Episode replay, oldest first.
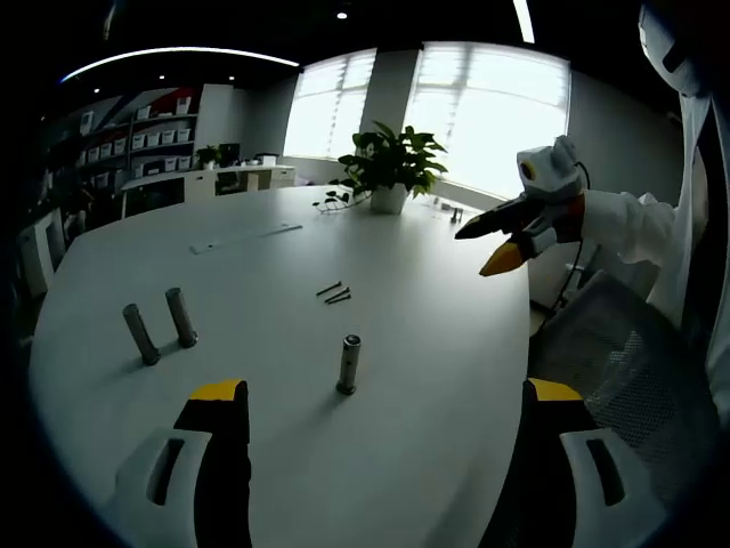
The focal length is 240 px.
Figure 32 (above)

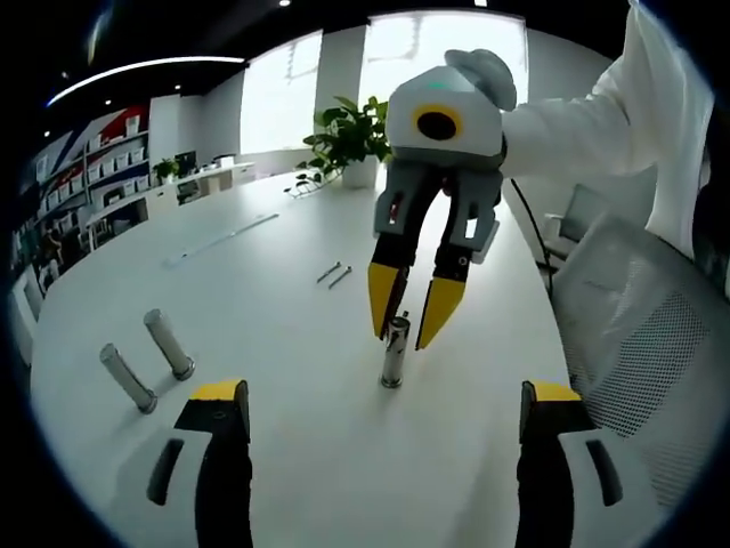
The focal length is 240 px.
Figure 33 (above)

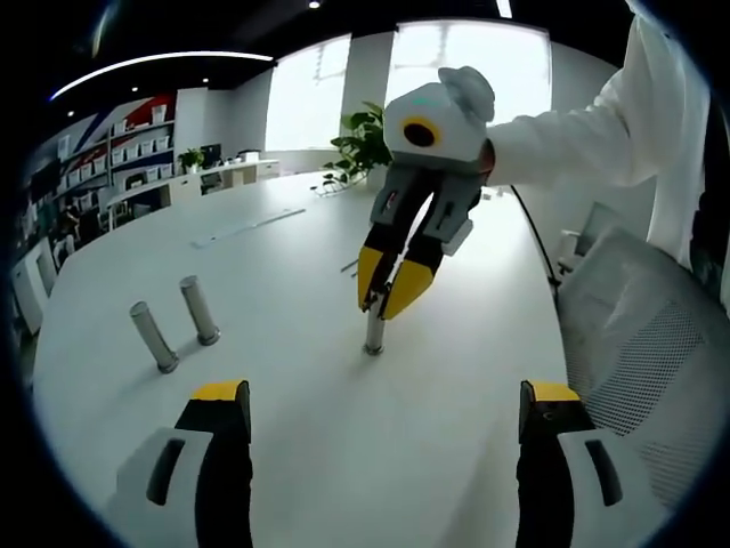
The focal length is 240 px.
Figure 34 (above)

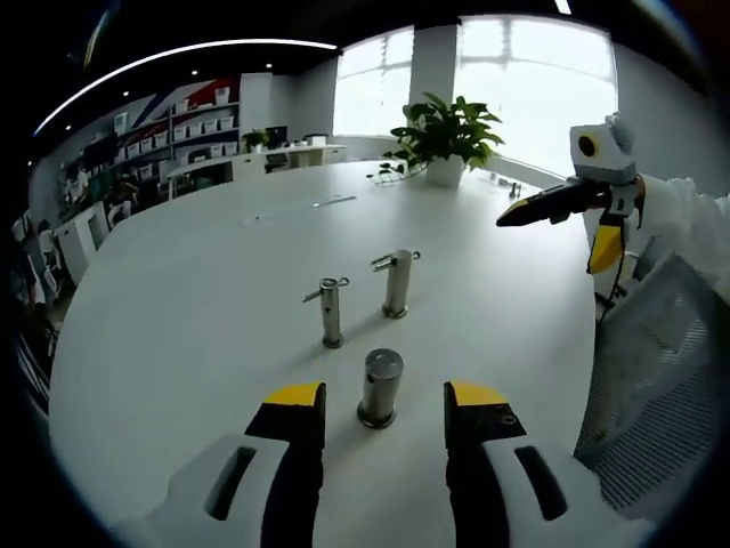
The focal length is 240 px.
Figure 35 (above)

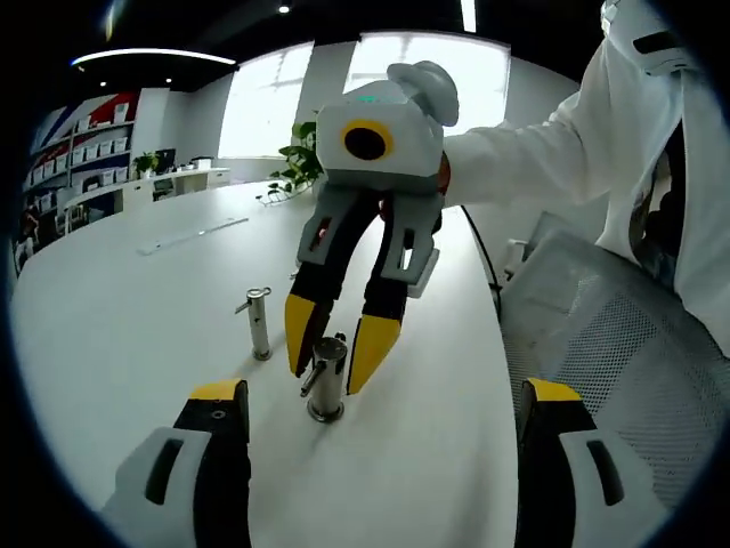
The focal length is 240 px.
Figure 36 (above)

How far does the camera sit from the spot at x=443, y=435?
I'd say 150 millimetres.

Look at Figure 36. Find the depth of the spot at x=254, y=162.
Somewhere near 2920 millimetres.

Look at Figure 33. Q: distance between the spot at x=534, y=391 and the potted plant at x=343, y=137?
My estimate is 856 millimetres.

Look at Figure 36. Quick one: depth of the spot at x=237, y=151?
2986 millimetres from the camera.

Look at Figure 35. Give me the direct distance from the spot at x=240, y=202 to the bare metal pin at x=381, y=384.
About 627 millimetres, straight-line.

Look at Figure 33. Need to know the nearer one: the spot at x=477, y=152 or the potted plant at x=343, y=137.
The nearer one is the spot at x=477, y=152.

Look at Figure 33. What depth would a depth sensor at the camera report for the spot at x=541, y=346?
213 millimetres or so.

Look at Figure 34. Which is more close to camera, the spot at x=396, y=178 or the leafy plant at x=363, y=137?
The spot at x=396, y=178 is closest.

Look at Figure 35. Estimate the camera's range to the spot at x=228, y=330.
About 198 millimetres from the camera.

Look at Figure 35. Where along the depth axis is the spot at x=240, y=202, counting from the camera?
It's roughly 544 millimetres from the lens.

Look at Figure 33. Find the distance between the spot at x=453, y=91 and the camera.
Somewhere near 97 millimetres.

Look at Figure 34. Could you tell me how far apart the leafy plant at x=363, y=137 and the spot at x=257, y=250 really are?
Estimated: 655 millimetres.

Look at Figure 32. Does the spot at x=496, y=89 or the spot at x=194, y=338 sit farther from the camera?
It would be the spot at x=496, y=89.

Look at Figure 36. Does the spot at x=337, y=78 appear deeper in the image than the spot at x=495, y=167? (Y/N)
Y

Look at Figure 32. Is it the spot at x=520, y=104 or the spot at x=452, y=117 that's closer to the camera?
the spot at x=520, y=104

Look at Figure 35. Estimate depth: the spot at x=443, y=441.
Maybe 135 millimetres.

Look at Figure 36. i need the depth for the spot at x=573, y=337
I'd say 214 millimetres.

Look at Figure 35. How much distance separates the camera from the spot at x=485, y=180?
1168 millimetres, roughly.

